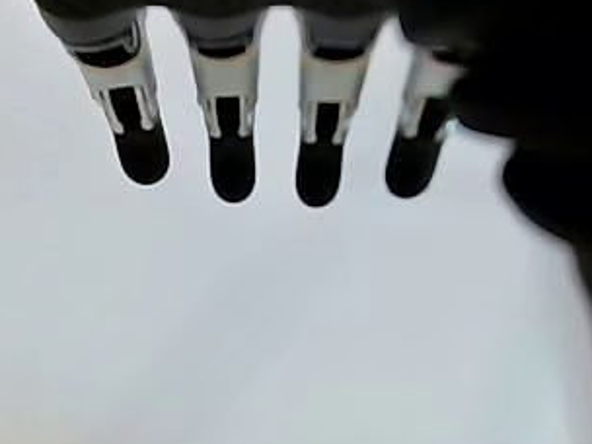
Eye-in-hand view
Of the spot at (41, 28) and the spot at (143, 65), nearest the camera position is the spot at (143, 65).
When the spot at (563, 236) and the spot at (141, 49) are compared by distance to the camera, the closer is the spot at (563, 236).
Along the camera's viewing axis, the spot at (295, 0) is 0.080 m out.
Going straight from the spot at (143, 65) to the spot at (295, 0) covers 0.055 m.
